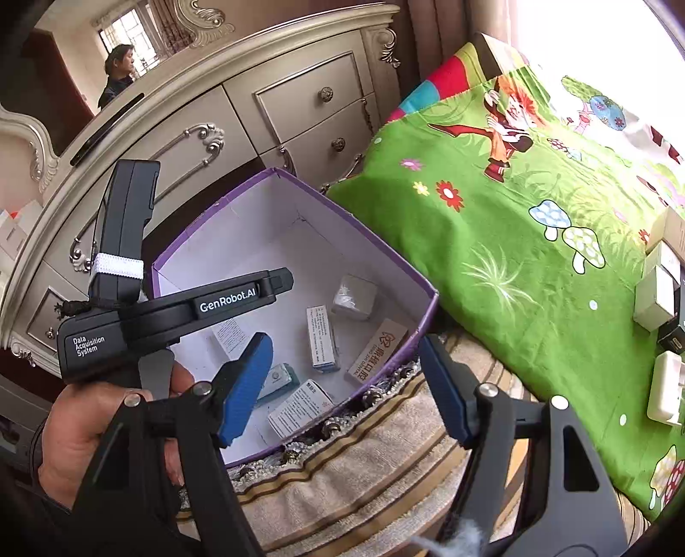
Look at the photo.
As seen in the photo, which lies farther from the camera: point (198, 268) or point (303, 143)? Reply in plain English.
Measured from the camera, the farther of point (198, 268) and point (303, 143) is point (303, 143).
Distance from point (198, 268) to point (211, 135)? Reply in plain English.
As the crow flies, point (211, 135) to point (198, 268) is 21.4 centimeters.
what's the real distance point (333, 129) to point (406, 223)
Reply in plain English.
From point (333, 129) to point (406, 223) it is 32.3 centimeters.
Could you figure out which of point (406, 223) and point (333, 129) is farther away? Reply in plain English.
Of point (406, 223) and point (333, 129), the one sitting further away is point (333, 129).
Nearer to camera: point (436, 49), or point (207, 355)? Reply in plain English.
Between point (436, 49) and point (207, 355), the one more in the foreground is point (207, 355).
Not the pixel distance, the real one: how far is point (303, 143) from point (207, 355)? Reply in plain English.
The direct distance between point (303, 143) and point (207, 355) works out to 37.8 centimeters.
Give the depth of point (211, 135) relative to the camera. Reply in plain English.
Point (211, 135) is at a depth of 33.9 centimeters.
